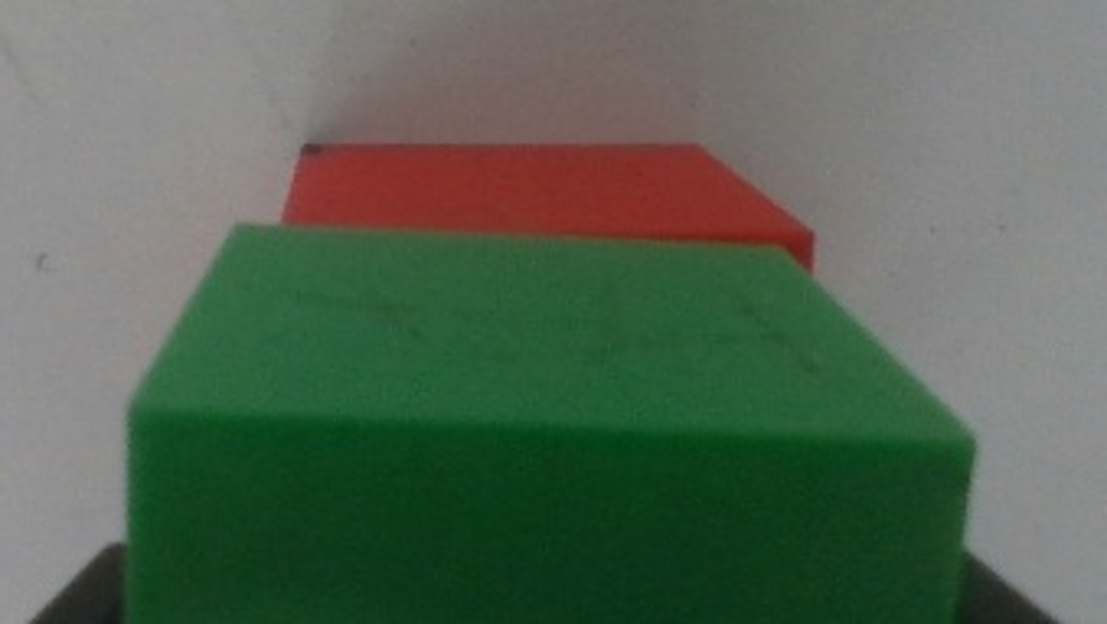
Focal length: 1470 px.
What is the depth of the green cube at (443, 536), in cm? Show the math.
True size ≈ 5.4 cm
Edges: (131, 531), (957, 546)
Size in the image = √((957 - 131)² + (546 - 531)²) = 826 px
Depth = focal length · true size / size in the image = 1470 · 5.4 / 826 = 9.6 cm
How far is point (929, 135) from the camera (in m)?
0.18
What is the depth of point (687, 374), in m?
0.11
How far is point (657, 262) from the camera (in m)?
0.14
